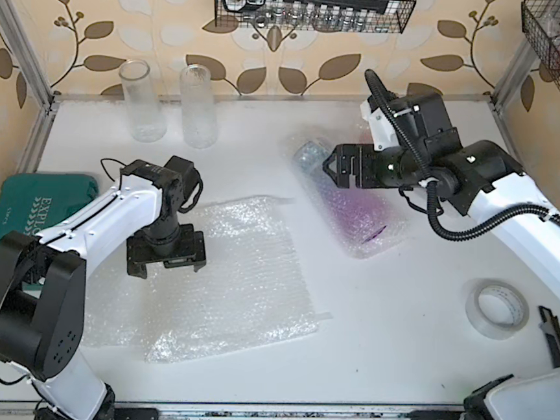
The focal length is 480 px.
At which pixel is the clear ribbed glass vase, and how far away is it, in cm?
(201, 122), 109.2 cm
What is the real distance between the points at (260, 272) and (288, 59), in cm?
52.9
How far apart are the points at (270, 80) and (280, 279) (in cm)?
52.6
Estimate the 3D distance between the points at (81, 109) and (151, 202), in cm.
69.2
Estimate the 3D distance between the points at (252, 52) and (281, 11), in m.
0.260
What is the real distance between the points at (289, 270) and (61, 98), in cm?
75.6
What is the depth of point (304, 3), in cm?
87.9
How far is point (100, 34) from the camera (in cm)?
112.3
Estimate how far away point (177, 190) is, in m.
0.675
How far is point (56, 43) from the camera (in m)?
1.143
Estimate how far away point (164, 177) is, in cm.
65.8
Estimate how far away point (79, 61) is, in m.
1.188
